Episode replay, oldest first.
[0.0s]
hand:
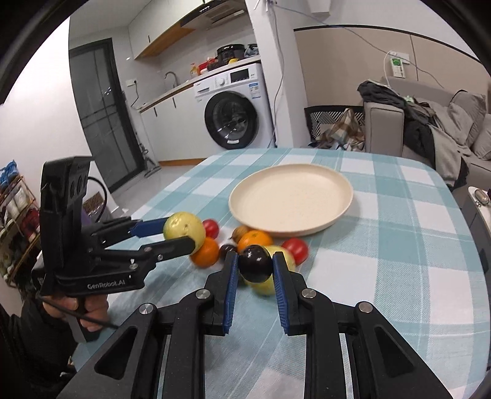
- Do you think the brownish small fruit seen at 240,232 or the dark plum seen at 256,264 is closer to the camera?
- the dark plum
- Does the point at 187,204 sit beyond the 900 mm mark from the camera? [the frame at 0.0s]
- no
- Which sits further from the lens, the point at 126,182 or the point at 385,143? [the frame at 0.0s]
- the point at 126,182
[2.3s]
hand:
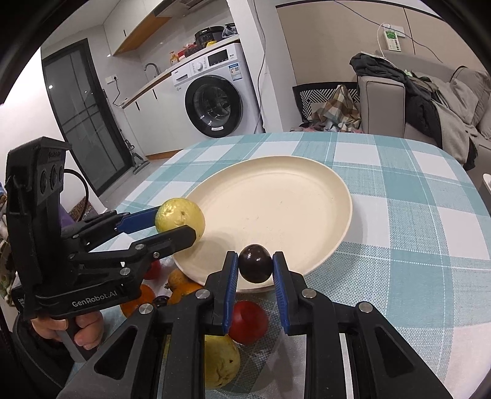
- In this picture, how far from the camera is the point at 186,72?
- 992 mm
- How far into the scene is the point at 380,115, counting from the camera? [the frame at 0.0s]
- 651 mm
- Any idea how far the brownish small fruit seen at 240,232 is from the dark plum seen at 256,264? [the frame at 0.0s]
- 128 mm
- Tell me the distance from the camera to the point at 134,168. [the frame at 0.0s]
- 2056 mm
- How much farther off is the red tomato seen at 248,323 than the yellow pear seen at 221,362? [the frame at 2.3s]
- 27 mm
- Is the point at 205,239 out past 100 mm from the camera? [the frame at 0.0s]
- yes
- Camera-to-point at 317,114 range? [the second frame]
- 1332 mm
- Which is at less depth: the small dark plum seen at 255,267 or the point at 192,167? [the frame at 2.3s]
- the small dark plum seen at 255,267
